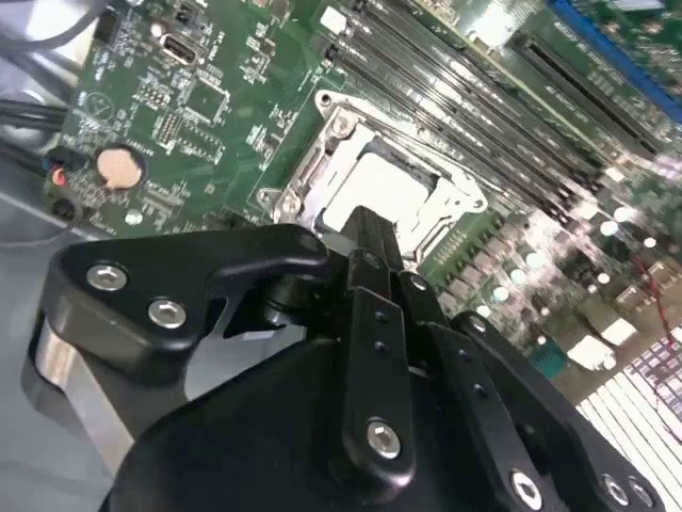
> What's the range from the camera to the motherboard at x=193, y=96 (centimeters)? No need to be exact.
19 cm
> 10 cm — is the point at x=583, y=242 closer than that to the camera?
no
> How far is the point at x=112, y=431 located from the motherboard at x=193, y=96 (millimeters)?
166 mm
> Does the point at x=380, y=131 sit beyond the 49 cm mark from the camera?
no
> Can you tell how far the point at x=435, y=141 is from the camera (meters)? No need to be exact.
0.20 m
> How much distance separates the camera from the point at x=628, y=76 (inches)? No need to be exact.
8 in
